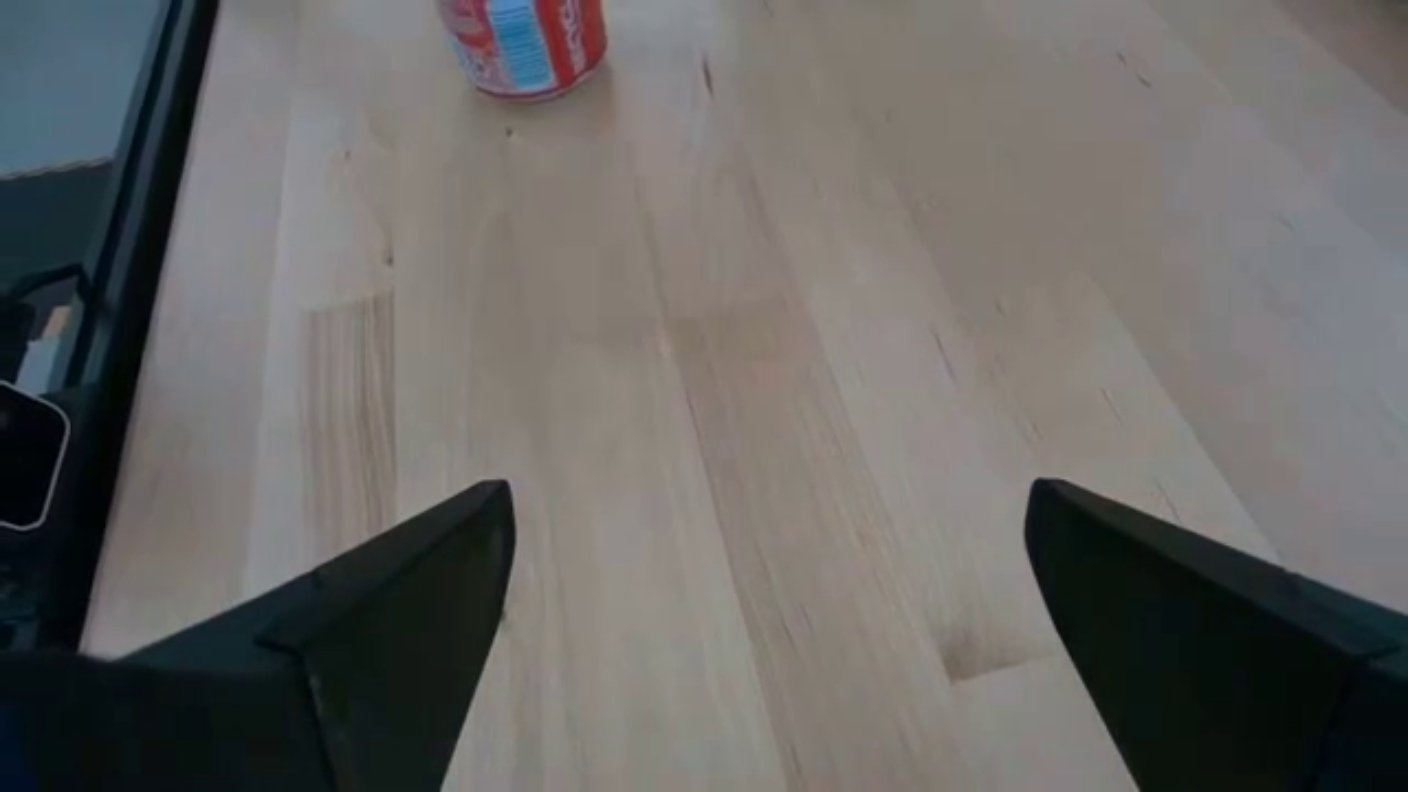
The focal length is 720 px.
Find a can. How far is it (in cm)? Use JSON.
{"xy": [531, 42], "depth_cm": 29.2}
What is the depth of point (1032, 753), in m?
0.17
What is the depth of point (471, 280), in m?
0.26
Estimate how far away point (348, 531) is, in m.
0.22
